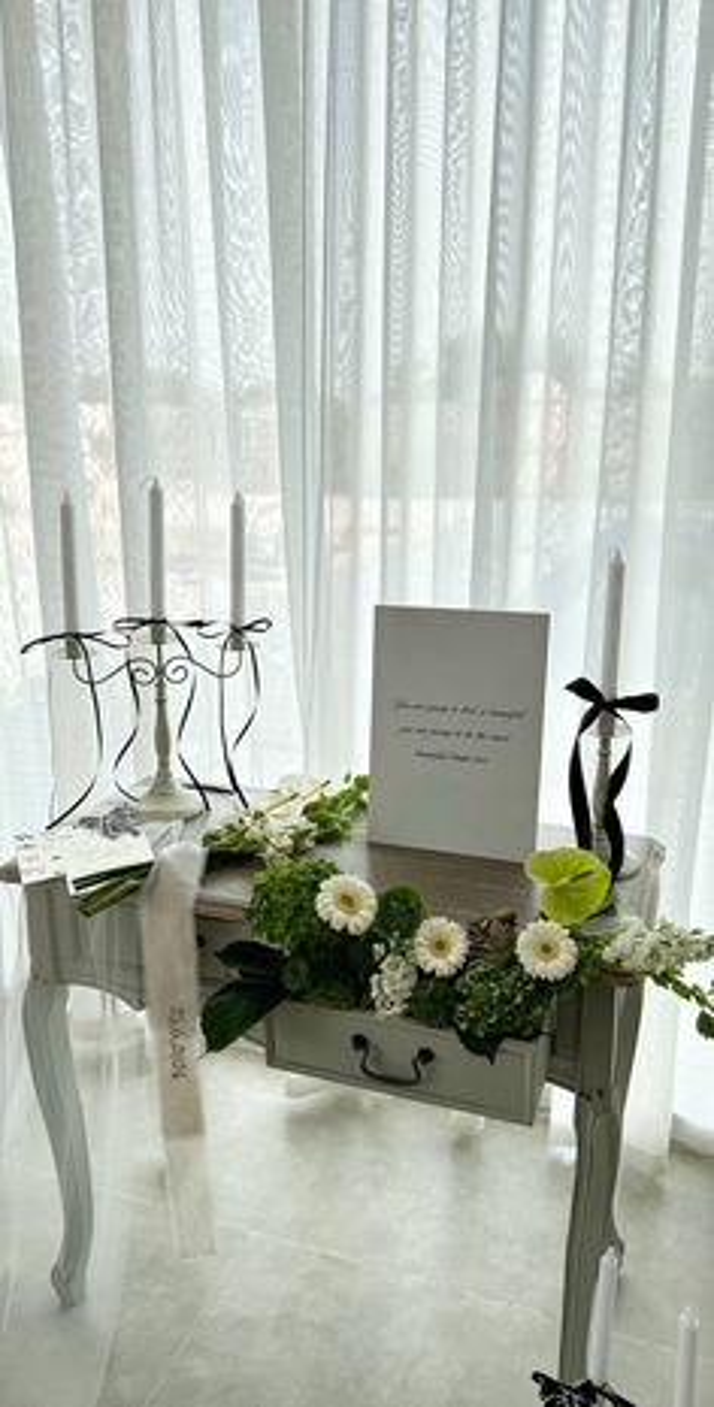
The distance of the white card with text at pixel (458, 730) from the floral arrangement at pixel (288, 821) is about 0.34 m.
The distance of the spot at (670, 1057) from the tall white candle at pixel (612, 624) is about 1.20 m.
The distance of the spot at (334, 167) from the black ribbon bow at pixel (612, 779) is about 1.35 m.
